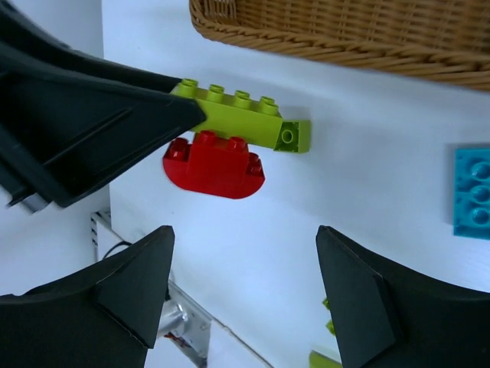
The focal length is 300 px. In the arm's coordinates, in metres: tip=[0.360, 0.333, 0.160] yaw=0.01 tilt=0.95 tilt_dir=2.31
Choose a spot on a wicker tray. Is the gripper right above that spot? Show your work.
Wicker tray: pixel (434, 40)
Spot straight below the gripper: (374, 182)
Gap right in the image: about 0.038 m
Gap up in the image: about 0.112 m
Image right, in the arm's axes = (cos(yaw), sin(yaw)) = (cos(0.01), sin(0.01)) = (1.000, 0.010)
Image up, in the arm's axes = (-sin(yaw), cos(yaw)) = (-0.010, 1.000)
Move = gap right * image right + gap up * image up = 0.038 * (1.000, 0.010) + 0.112 * (-0.010, 1.000) = (0.037, 0.112) m
New position = tip + move = (0.360, 0.333) + (0.037, 0.112) = (0.397, 0.445) m
Distance to move = sqrt(0.037^2 + 0.112^2) = 0.118 m
Lined up (within 0.02 m)? 0.118 >= 0.02, so no
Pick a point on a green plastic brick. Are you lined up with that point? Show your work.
Green plastic brick: pixel (235, 115)
Spot straight below the gripper: (374, 182)
Gap right in the image: about -0.026 m
Gap up in the image: about 0.057 m
Image right, in the arm's axes = (cos(yaw), sin(yaw)) = (cos(0.01), sin(0.01)) = (1.000, 0.010)
Image up, in the arm's axes = (-sin(yaw), cos(yaw)) = (-0.010, 1.000)
Move = gap right * image right + gap up * image up = -0.026 * (1.000, 0.010) + 0.057 * (-0.010, 1.000) = (-0.027, 0.057) m
New position = tip + move = (0.360, 0.333) + (-0.027, 0.057) = (0.333, 0.390) m
Distance to move = sqrt((-0.027)^2 + 0.057^2) = 0.063 m
Lined up (within 0.02 m)? 0.063 >= 0.02, so no
